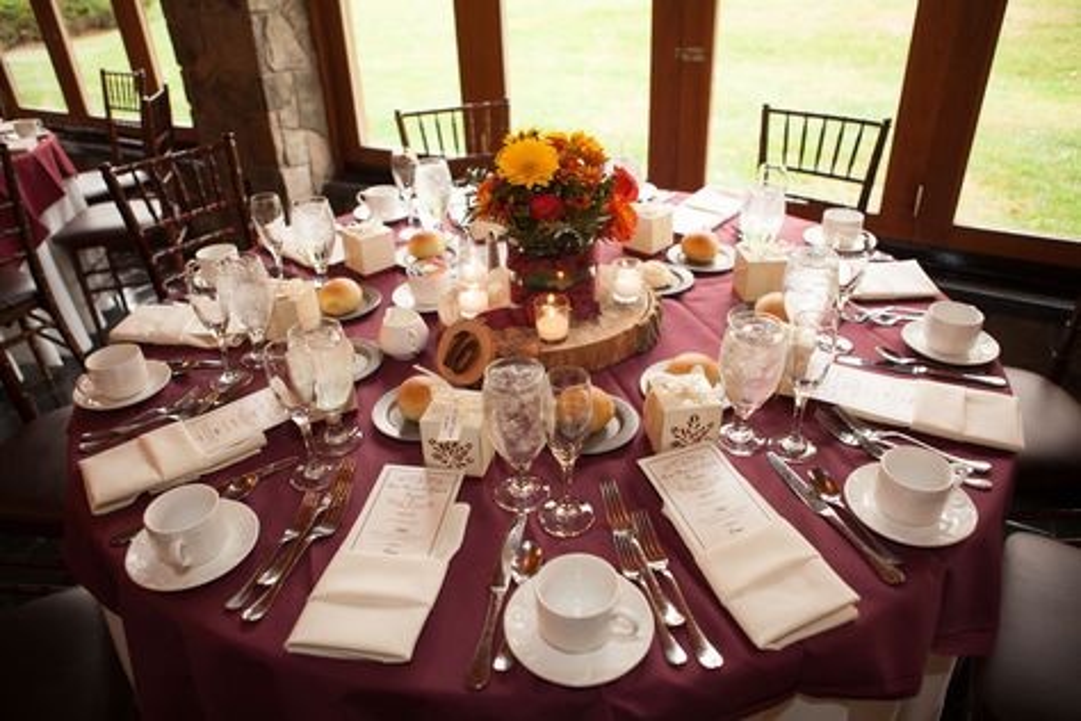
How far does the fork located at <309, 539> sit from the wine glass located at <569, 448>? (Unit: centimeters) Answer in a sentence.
A string stretched from the wine glass located at <569, 448> to the fork located at <309, 539> would measure 27.5 centimetres.
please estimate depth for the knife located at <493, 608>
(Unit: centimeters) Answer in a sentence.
The estimated depth of the knife located at <493, 608> from the camera is 93.4 centimetres.
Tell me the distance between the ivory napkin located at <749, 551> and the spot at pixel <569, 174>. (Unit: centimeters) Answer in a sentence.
The straight-line distance between the ivory napkin located at <749, 551> and the spot at pixel <569, 174> is 52.7 centimetres.
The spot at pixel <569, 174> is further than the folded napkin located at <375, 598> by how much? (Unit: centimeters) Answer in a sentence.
Depth-wise, the spot at pixel <569, 174> exceeds the folded napkin located at <375, 598> by 32.5 centimetres.
